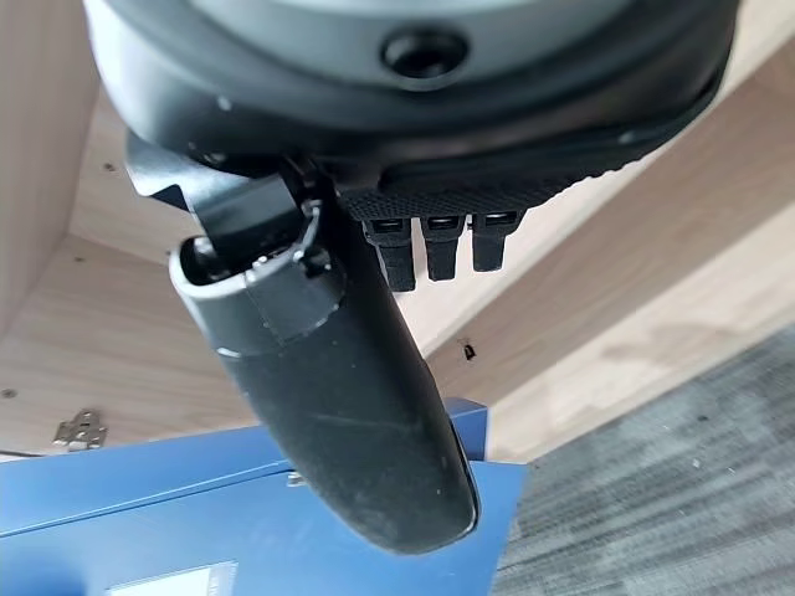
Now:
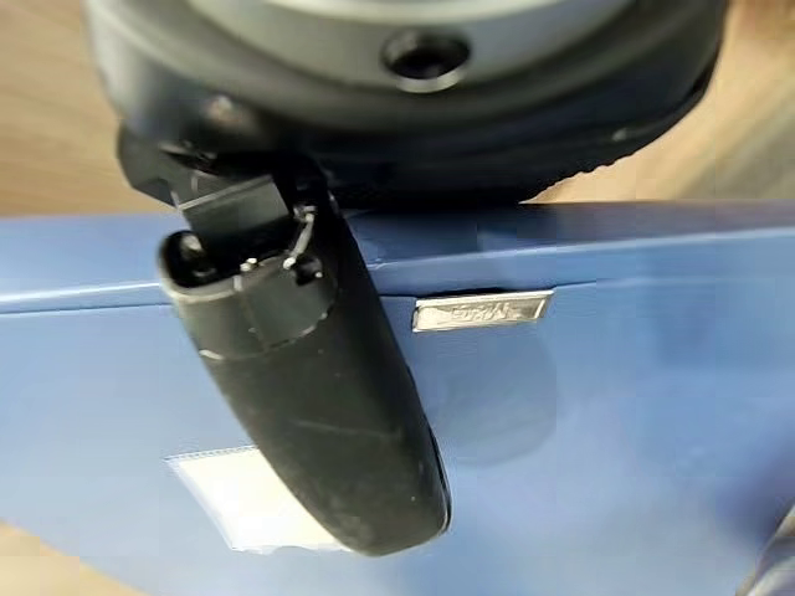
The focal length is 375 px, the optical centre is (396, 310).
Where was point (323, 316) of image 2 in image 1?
moved
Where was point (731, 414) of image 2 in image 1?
out of view
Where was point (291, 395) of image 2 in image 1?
moved
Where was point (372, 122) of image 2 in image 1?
on the gripper
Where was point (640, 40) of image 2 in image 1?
on the gripper
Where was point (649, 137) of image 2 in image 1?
on the gripper
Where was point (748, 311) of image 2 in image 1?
out of view
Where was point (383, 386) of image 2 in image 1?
on the gripper
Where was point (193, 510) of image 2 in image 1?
out of view
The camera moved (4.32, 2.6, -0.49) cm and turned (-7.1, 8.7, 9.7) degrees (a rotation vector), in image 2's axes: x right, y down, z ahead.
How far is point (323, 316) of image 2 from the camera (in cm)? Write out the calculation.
Match in image 1: it moved, so can't triangulate
Estimated depth ≈ 6.4 cm
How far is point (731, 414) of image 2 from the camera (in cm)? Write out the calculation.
Match in image 1: out of view, so can't triangulate
Estimated depth ≈ 12.3 cm
